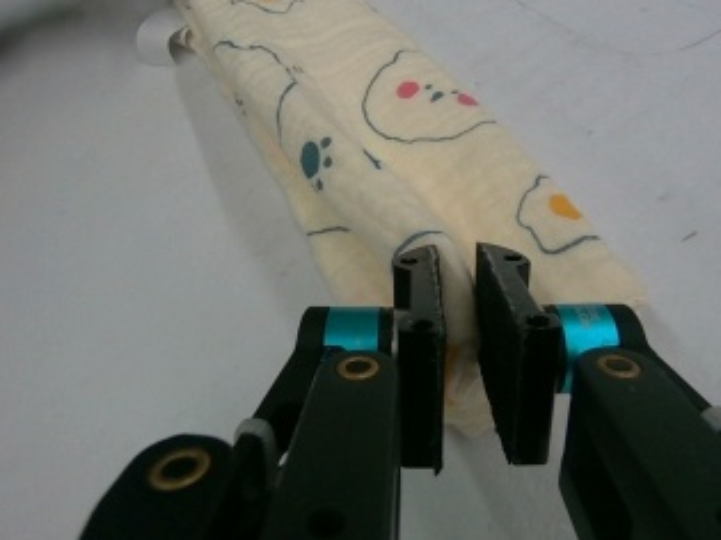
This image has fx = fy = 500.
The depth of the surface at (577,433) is 7 cm.
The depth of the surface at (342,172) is 15 cm.
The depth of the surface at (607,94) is 16 cm.
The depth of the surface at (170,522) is 5 cm.
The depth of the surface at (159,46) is 28 cm.
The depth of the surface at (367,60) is 18 cm.
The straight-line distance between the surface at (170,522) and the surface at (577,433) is 5 cm.
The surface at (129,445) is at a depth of 15 cm.
